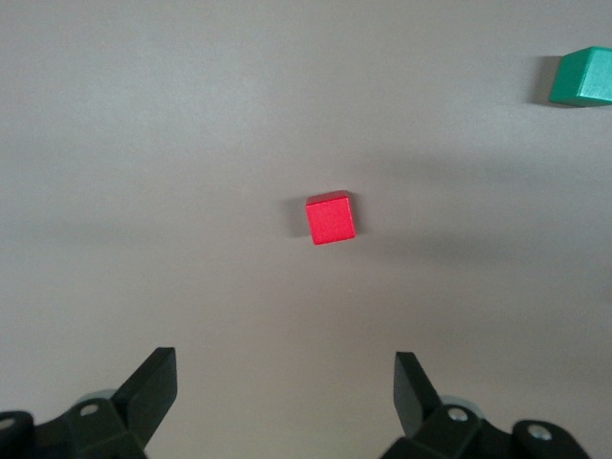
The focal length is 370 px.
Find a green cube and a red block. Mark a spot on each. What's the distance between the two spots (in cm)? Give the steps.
Green cube: at (583, 81), depth: about 37.8 cm
Red block: at (328, 210), depth: about 42.3 cm
Gap in the image plane: about 29.1 cm
Depth gap = 42.3 - 37.8 = 4.5 cm
Distance = sqrt(gap in the image plane^2 + depth gap^2) = sqrt(29.1^2 + 4.5^2) = 29.4 cm
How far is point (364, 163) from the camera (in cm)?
45.6
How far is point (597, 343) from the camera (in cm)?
50.9
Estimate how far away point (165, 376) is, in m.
0.142
